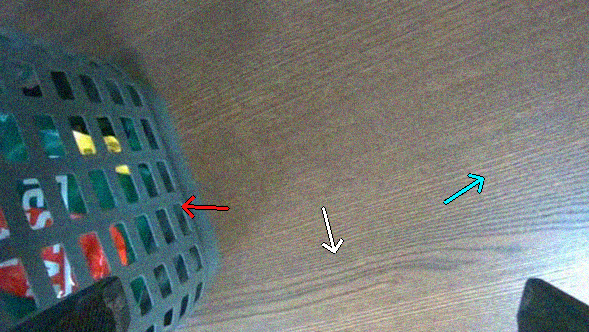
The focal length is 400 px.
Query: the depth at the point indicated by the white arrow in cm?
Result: 33.4
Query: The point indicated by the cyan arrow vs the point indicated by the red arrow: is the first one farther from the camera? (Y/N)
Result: N
